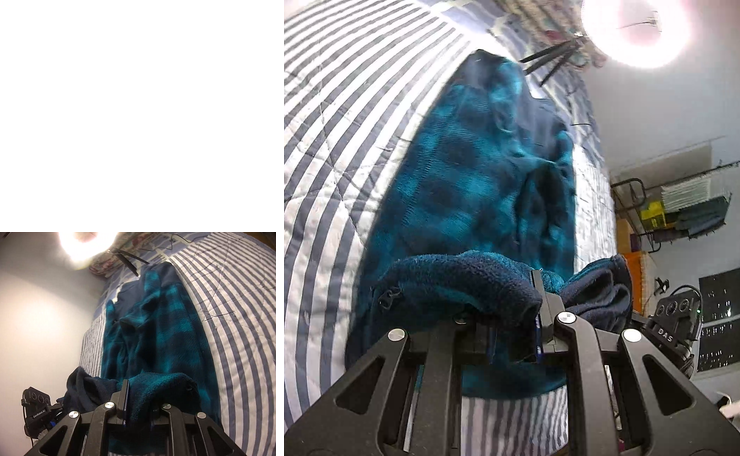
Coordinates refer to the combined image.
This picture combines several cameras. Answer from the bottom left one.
- What depth would a depth sensor at the camera report for the point at (151, 308), in cm? Answer in a sentence.
- The camera sees the point at (151, 308) at a depth of 23.5 cm.
- Which object lies further away from the lens, the point at (89, 372) or the point at (197, 298)? Answer in a sentence.
- Of the pair the point at (89, 372) and the point at (197, 298), the one farther out is the point at (89, 372).
- which is deeper the point at (158, 411) or the point at (229, 329)
Answer in a sentence.
- Of the pair the point at (158, 411) and the point at (229, 329), the one farther out is the point at (229, 329).
- Can you tell how far the point at (233, 347) is from the camera, in cm? Answer in a sentence.
- The estimated depth of the point at (233, 347) from the camera is 13.1 cm.
- Range to the point at (129, 405), in cm? Answer in a sentence.
- The distance from the camera to the point at (129, 405) comes out to 8.2 cm.
